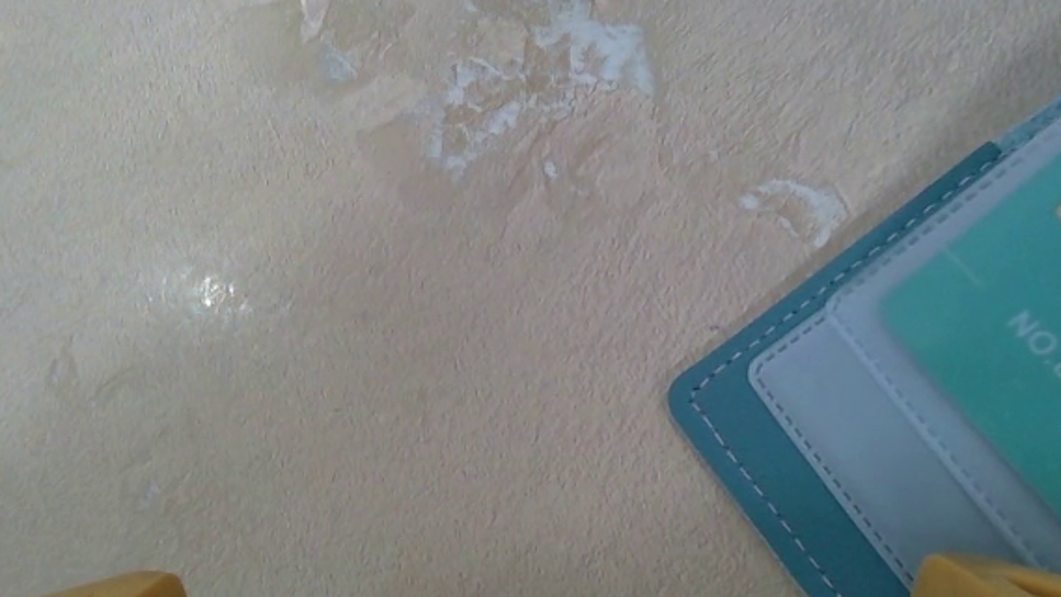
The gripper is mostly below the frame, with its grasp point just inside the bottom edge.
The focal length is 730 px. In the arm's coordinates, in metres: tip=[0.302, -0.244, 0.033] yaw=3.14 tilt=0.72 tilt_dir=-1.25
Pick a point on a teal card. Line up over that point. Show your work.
Teal card: at (1048, 351)
Going straight down, the gripper lands at: (575, 579)
Error right in the image ≈ 0.063 m
Error up in the image ≈ 0.029 m
Image right, in the arm's axes = (cos(yaw), sin(yaw)) = (cos(3.14), sin(3.14)) = (-1.000, 0.002)
Image up, in the arm's axes = (-sin(yaw), cos(yaw)) = (-0.002, -1.000)
Move = error right · image right + error up · image up = 0.063 · (-1.000, 0.002) + 0.029 · (-0.002, -1.000) = (-0.063, -0.029) m
Goal = tip + move = (0.302, -0.244) + (-0.063, -0.029) = (0.239, -0.273) m
Length of the move = √((-0.063)² + (-0.029)²) = 0.069 m
Already lined up (within 0.02 m)? 0.069 ≥ 0.02, so no
